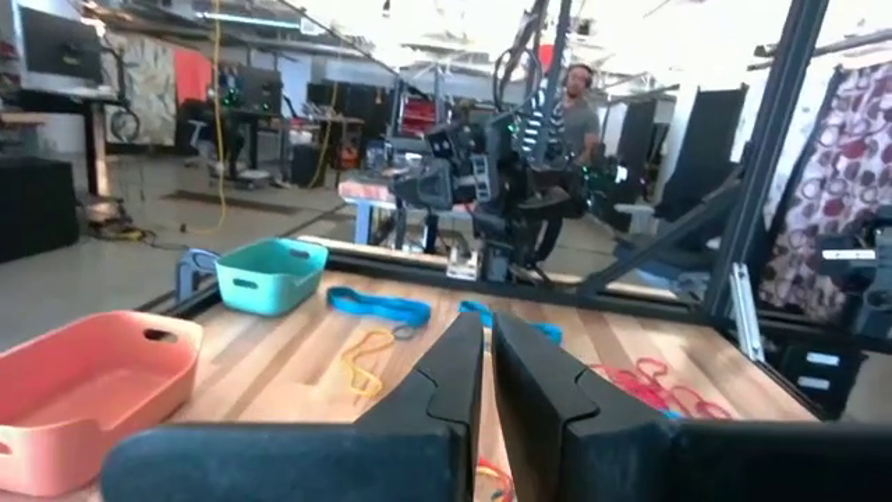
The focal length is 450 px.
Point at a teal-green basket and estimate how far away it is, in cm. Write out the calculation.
Location: (271, 283)
Endpoints: (218, 277), (319, 277)
Span in the image = 319 − 218 = 101 px
True span ≈ 12.9 cm
Depth = focal length × true span / span in the image = 450 × 12.9 / 101 = 57.5 cm
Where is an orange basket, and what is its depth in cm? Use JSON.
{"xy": [98, 378], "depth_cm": 38.8}
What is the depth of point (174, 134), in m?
4.766
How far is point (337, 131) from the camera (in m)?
5.211
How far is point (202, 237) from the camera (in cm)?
348.2
